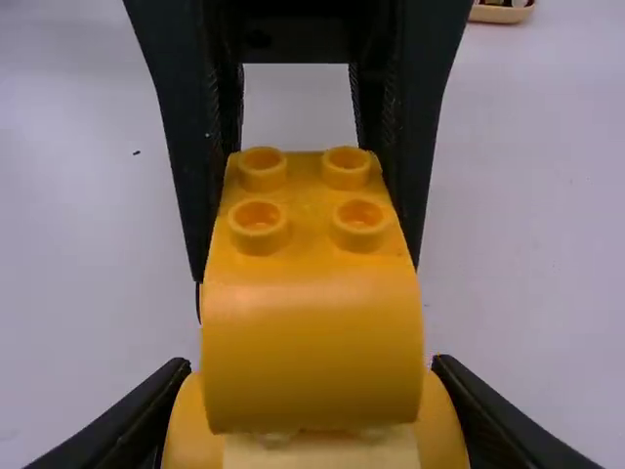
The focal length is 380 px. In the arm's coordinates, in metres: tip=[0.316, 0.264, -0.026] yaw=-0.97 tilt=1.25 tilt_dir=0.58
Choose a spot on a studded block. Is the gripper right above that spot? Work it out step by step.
Studded block: at (312, 346)
Where the gripper would land: (316, 379)
Gap right in the picture ≈ -0.003 m
Gap up in the picture ≈ -0.012 m (as if seen from straight overhead; perspective puts the point's pixel above the landing spot)
Picture right, in the arm's axes = (cos(yaw), sin(yaw)) = (cos(-0.97), sin(-0.97)) = (0.565, -0.825)
Picture up, in the arm's axes = (-sin(yaw), cos(yaw)) = (0.825, 0.565)
Move = gap right * picture right + gap up * picture up = -0.003 * (0.565, -0.825) + (-0.012) * (0.825, 0.565) = (-0.012, -0.004) m
Goal = tip + move = (0.316, 0.264) + (-0.012, -0.004) = (0.304, 0.260) m
Length of the move = sqrt((-0.012)^2 + (-0.004)^2) = 0.013 m
Lined up (within 0.02 m)? 0.013 < 0.02, so yes
